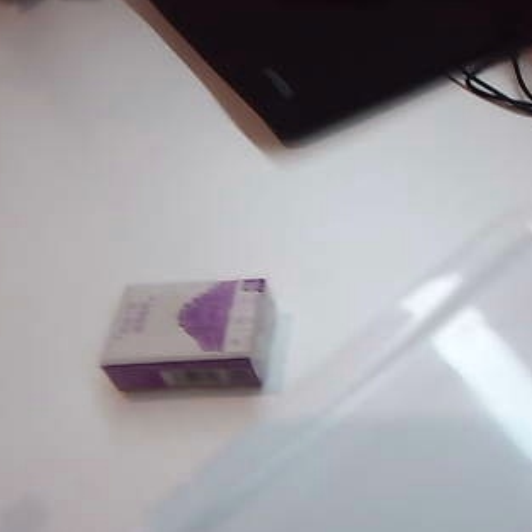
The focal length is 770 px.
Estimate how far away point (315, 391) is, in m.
0.371
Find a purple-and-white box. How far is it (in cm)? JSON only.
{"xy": [181, 335], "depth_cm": 36.9}
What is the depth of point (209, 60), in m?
0.578
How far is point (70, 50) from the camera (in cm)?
65.4
